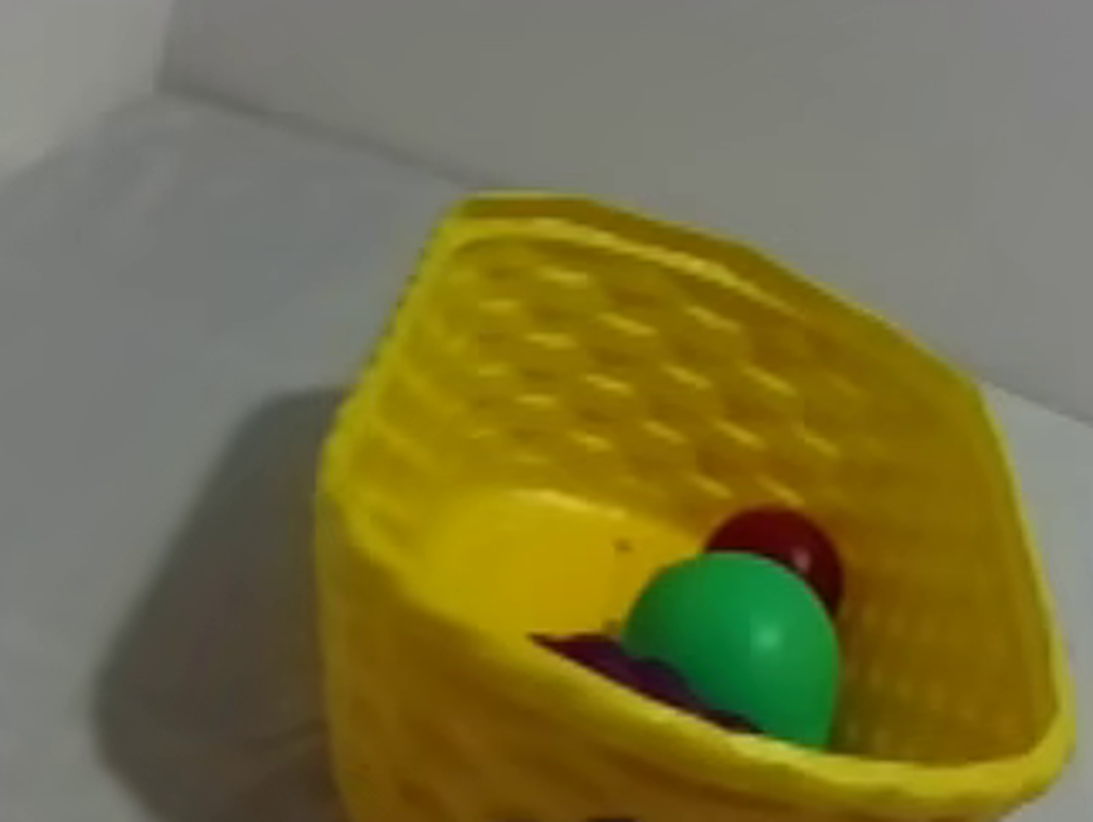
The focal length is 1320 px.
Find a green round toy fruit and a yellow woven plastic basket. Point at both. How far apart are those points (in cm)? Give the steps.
Green round toy fruit: at (731, 647), depth ≈ 34.5 cm
Yellow woven plastic basket: at (483, 711), depth ≈ 25.5 cm
Offset in the image plane ≈ 6.2 cm
Depth offset = 34.5 - 25.5 = 9.0 cm
Distance = √(offset in the image plane² + depth offset²) = √(6.2² + 9.0²) = 10.9 cm
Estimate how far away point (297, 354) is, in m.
0.514
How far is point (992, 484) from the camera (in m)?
0.368
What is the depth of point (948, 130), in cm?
59.6
